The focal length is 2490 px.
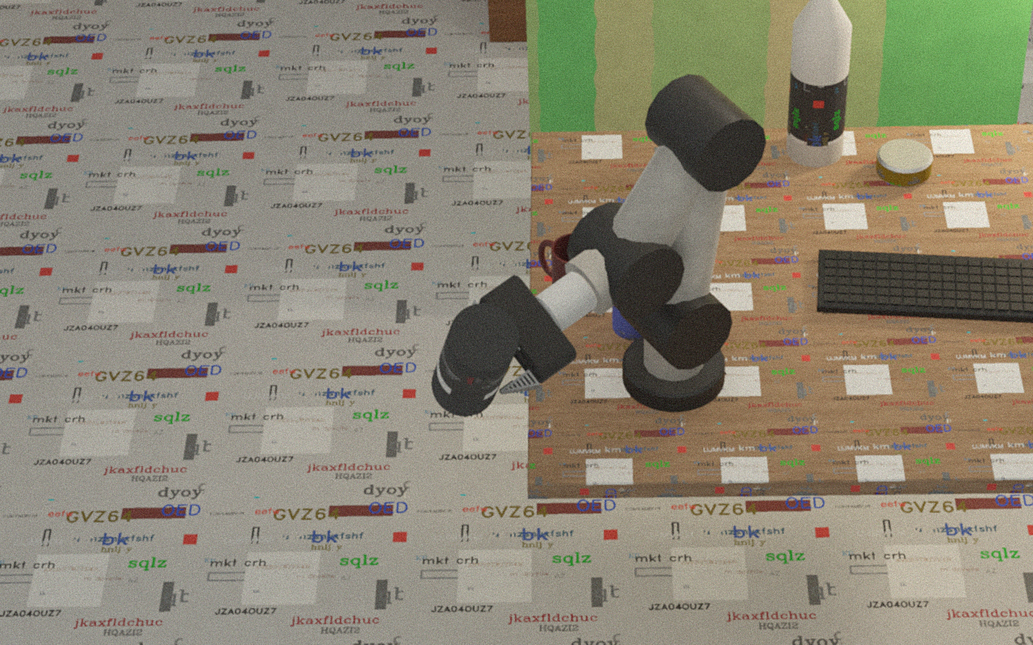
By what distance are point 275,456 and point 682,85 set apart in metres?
1.38

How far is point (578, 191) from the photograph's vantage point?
382.3 cm

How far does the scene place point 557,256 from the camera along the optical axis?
3555mm

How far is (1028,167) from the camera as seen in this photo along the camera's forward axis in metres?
3.84

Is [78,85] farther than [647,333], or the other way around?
[78,85]

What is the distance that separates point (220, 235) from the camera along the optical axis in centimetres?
479.3

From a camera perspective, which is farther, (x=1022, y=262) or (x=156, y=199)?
(x=156, y=199)

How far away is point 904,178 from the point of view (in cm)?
379.1

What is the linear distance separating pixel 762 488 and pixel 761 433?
0.10 m

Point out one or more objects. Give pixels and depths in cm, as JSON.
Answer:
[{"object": "can", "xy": [904, 163], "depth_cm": 379.6}, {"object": "keyboard", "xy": [925, 285], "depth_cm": 360.7}]

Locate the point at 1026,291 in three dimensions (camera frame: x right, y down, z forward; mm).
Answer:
(735, -45, 3592)

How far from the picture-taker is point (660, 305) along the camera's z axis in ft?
10.90

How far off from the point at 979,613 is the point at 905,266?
0.69 meters

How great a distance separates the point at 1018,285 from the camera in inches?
141.79

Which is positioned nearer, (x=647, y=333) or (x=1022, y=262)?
(x=647, y=333)

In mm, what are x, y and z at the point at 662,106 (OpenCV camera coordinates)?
(189, -281, 3229)

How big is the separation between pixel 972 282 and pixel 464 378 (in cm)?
87.2

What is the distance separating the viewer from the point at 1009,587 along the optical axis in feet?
13.30
